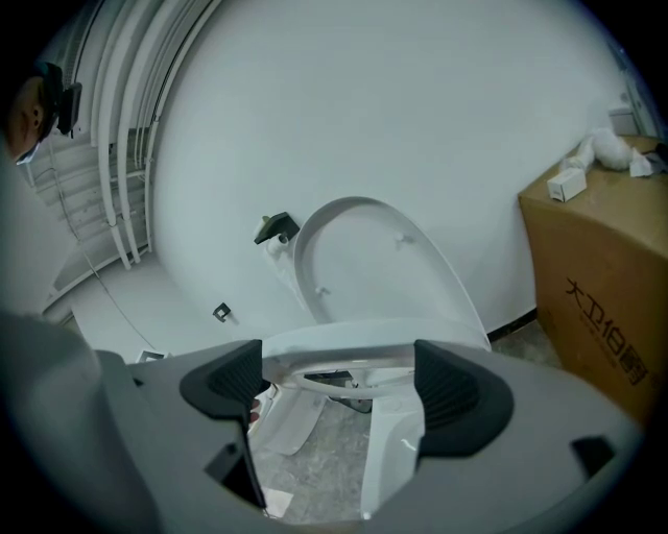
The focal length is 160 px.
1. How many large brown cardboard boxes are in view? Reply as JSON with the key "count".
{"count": 1}
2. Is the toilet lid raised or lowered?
The toilet lid is raised.
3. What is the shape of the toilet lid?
Oval, with rounded edges
4. Give the 3D distance separating the surface at [225, 194] and the surface at [235, 324].
approx 123.3 centimetres
5. For this image, determine the depth of the spot at pixel [365, 261].
37.7 centimetres, roughly.
6. Please estimate how far the spot at pixel [365, 261] lies from the surface at [229, 148].
The distance is about 81.3 centimetres.
